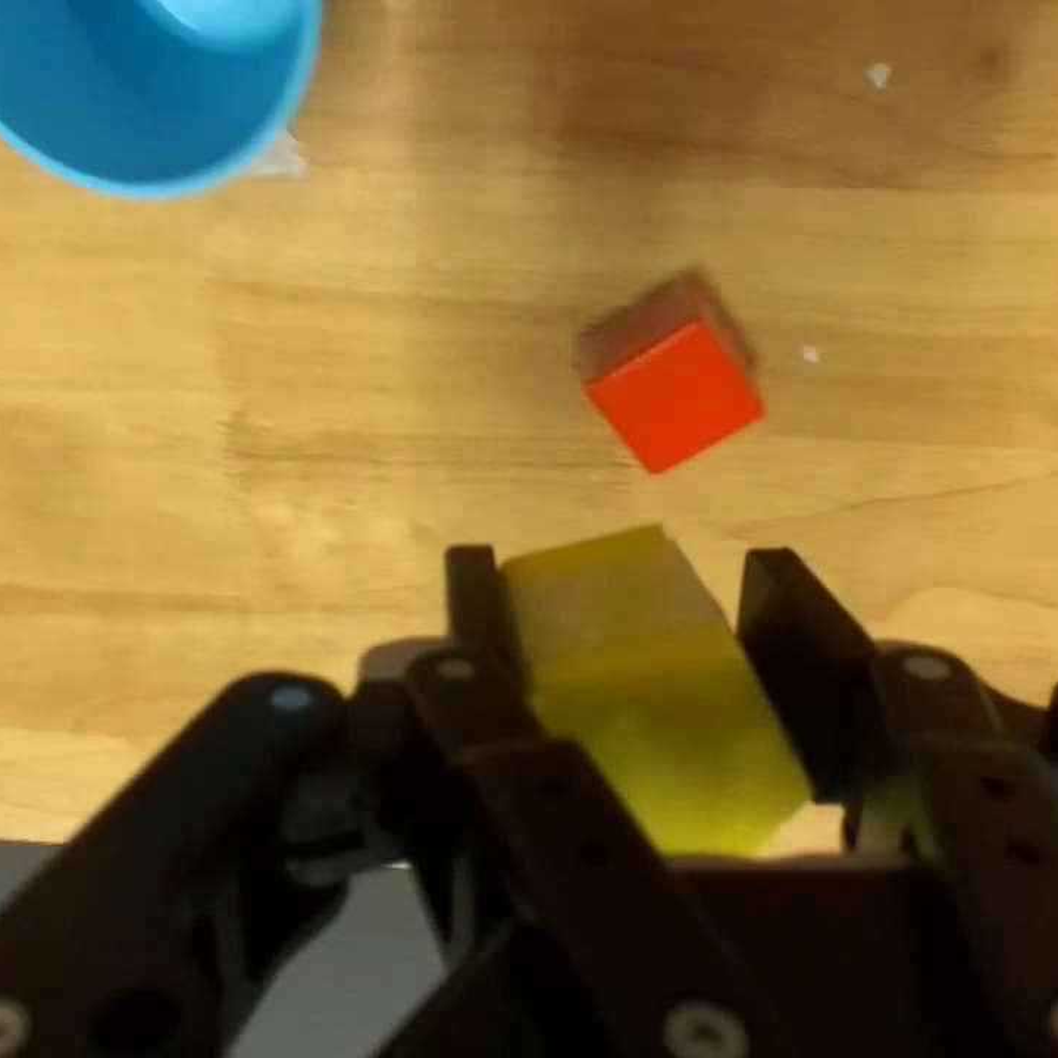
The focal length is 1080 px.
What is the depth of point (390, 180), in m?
0.33
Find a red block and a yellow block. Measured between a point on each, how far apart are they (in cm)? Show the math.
Red block: pixel (664, 357), depth ≈ 32.0 cm
Yellow block: pixel (638, 673), depth ≈ 13.9 cm
Difference across the image ≈ 8.1 cm
Depth difference = 32.0 − 13.9 = 18.1 cm
Total distance = √(difference across the image² + depth difference²) = √(8.1² + 18.1²) = 19.8 cm
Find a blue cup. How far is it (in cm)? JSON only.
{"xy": [135, 90], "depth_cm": 27.5}
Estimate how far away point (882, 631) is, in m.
0.40
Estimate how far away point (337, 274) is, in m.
0.35
